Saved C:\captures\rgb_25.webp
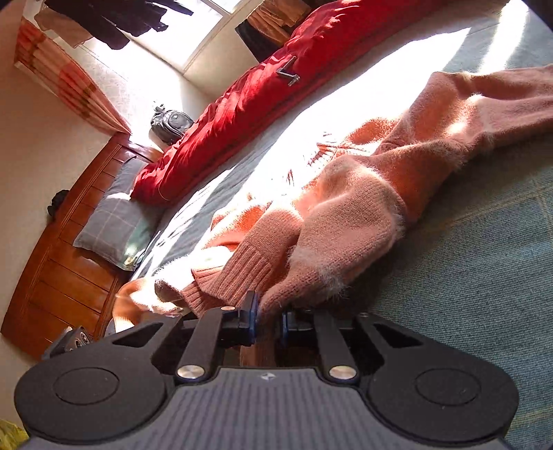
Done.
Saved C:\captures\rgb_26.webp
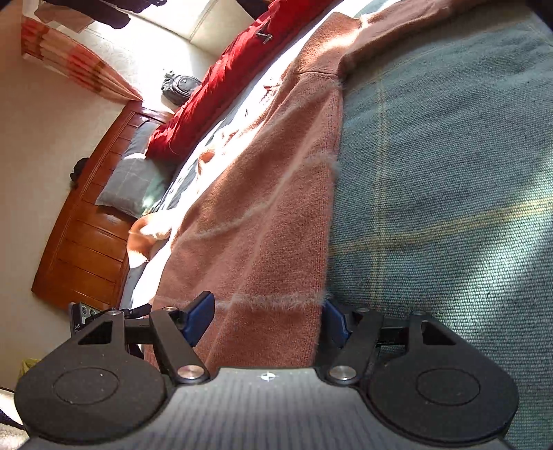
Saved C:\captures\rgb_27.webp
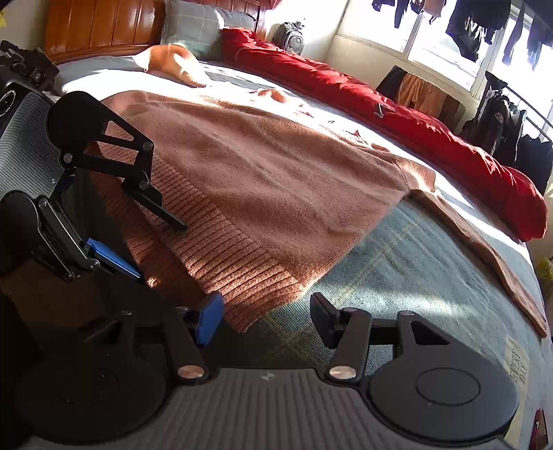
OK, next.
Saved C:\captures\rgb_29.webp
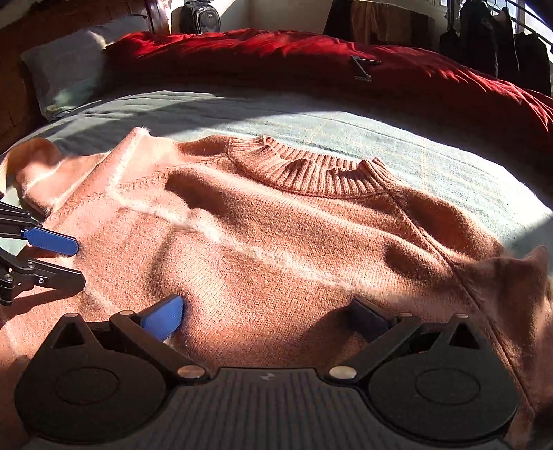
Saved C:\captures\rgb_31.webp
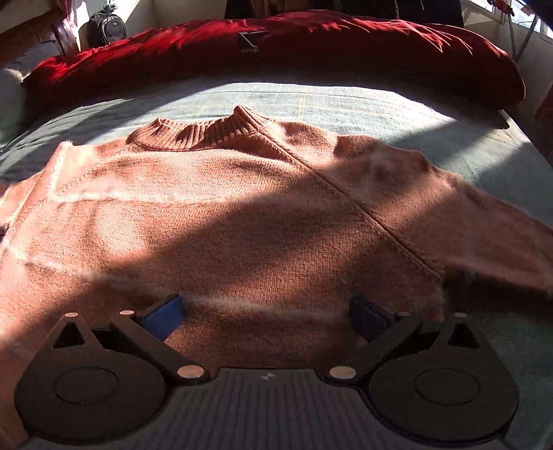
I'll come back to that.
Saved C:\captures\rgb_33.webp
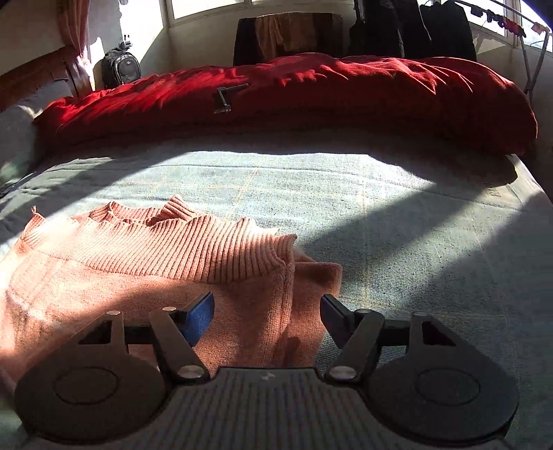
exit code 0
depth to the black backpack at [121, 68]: 125.1 centimetres.
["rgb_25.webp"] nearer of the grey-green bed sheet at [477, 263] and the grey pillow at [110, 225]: The grey-green bed sheet.
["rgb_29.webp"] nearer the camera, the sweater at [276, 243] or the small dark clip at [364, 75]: The sweater.
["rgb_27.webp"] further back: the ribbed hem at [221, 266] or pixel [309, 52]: Pixel [309, 52].
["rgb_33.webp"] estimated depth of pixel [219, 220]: 27.2 centimetres.
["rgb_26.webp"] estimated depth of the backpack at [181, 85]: 171.8 centimetres.
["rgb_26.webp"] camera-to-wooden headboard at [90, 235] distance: 121.0 centimetres.
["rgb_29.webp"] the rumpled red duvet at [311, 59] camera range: 47.7 centimetres.
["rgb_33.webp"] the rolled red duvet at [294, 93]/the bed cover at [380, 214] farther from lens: The rolled red duvet.
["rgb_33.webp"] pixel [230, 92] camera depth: 54.2 centimetres.
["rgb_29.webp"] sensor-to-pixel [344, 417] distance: 4.0 centimetres.
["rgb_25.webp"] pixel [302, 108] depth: 54.8 centimetres.
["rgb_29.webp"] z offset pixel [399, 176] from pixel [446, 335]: 19.6 centimetres.
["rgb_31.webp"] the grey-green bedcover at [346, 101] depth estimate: 35.2 centimetres.
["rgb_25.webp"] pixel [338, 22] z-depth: 42.9 centimetres.
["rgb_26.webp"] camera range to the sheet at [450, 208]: 10.1 centimetres.
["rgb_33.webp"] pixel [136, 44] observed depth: 145.1 centimetres.
